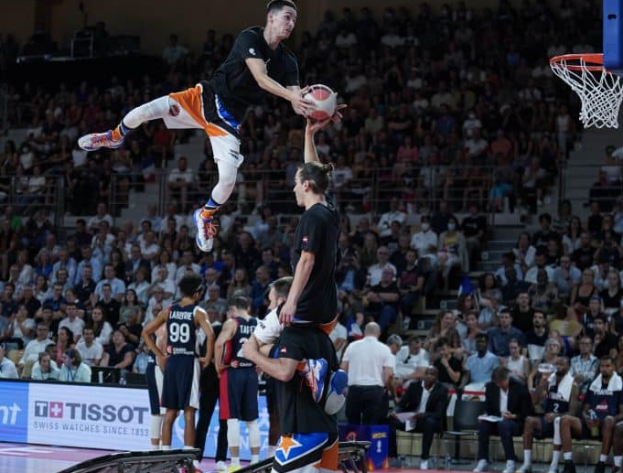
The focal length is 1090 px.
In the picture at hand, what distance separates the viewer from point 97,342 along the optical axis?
16840mm

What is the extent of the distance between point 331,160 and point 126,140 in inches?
212

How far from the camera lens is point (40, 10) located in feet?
93.5

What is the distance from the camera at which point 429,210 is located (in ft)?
62.5

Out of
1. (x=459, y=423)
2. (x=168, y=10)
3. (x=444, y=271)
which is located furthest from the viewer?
(x=168, y=10)

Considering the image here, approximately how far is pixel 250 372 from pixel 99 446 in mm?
3922

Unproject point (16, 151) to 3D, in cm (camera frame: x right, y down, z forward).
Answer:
(-655, -189, 2412)

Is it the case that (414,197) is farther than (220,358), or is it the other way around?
(414,197)

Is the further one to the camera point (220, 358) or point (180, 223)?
point (180, 223)

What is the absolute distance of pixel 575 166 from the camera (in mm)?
18847

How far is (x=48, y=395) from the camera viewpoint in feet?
51.2

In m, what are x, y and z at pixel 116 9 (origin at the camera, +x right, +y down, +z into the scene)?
(-4.94, -5.75, 27.61)

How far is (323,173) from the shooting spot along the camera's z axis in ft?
21.2

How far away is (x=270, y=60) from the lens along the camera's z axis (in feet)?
23.0

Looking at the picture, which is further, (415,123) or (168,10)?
(168,10)

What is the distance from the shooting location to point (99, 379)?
51.1 feet

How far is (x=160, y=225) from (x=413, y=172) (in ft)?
15.9

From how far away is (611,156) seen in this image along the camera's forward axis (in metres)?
18.2

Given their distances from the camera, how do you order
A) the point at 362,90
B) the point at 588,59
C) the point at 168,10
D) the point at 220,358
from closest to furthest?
the point at 588,59
the point at 220,358
the point at 362,90
the point at 168,10

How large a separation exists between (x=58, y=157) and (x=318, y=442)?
18035 millimetres

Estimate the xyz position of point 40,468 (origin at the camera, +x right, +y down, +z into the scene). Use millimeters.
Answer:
(-3232, 2774, 12996)

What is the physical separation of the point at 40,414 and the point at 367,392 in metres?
5.01

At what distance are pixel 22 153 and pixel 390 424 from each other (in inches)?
498
